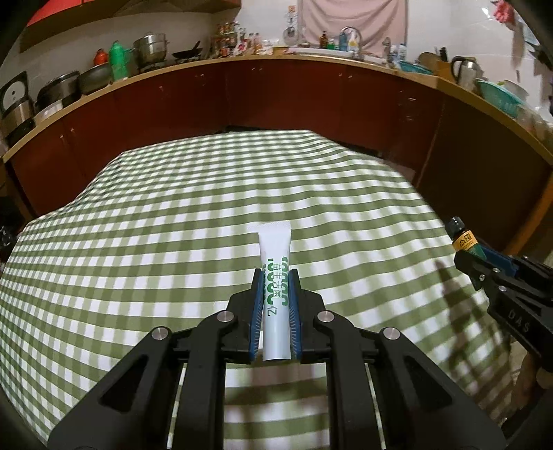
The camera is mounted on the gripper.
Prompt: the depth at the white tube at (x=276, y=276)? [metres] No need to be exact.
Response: 0.12 m

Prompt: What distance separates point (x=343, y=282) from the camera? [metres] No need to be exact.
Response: 0.17 m

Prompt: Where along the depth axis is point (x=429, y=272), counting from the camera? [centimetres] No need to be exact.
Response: 17 cm

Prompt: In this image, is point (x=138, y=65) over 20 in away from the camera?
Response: Yes

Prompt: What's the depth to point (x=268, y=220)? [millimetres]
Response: 227 mm

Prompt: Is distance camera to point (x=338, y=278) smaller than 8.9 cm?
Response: No

